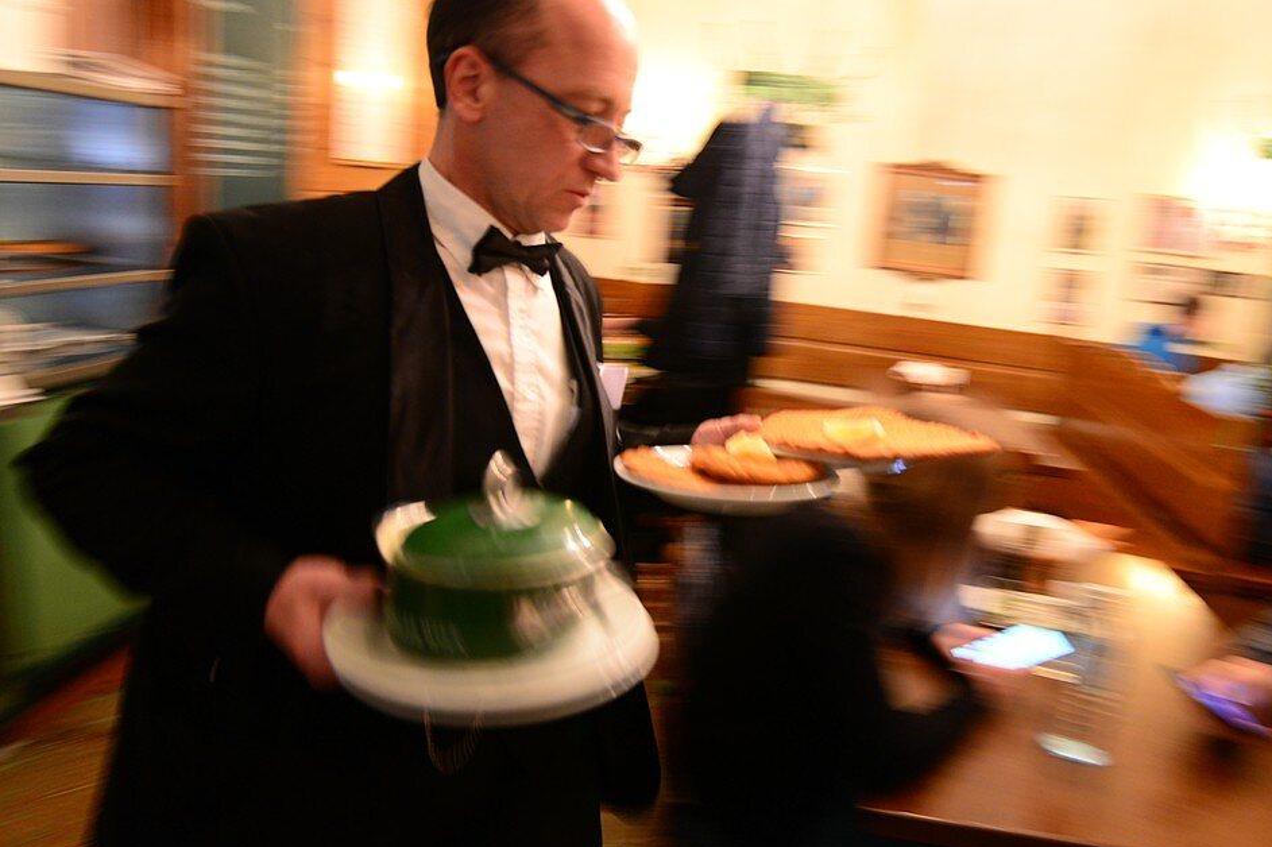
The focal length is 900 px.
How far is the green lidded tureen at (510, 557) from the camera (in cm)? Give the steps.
Edge pixels: (379, 551), (614, 551)
Actual size ≈ 22.9 cm
Size in pixels = 614 - 379 = 235 px
Distance = focal length × actual size / size in pixels = 900 × 22.9 / 235 = 87.7 cm
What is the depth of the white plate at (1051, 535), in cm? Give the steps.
Edge pixels: (974, 524), (1111, 548)
Actual size ≈ 35.2 cm
Size in pixels = √((1111 - 974)² + (548 - 524)²) = 139 px
Distance = focal length × actual size / size in pixels = 900 × 35.2 / 139 = 227.9 cm
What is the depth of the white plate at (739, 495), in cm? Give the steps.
Edge pixels: (614, 459), (834, 494)
Actual size ≈ 36.6 cm
Size in pixels = √((834 - 614)² + (494 - 459)²) = 223 px
Distance = focal length × actual size / size in pixels = 900 × 36.6 / 223 = 147.7 cm
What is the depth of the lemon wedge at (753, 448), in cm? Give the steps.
Edge pixels: (724, 445), (775, 454)
Actual size ≈ 9.9 cm
Size in pixels = √((775 - 724)² + (454 - 445)²) = 52 px
Distance = focal length × actual size / size in pixels = 900 × 9.9 / 52 = 171.3 cm
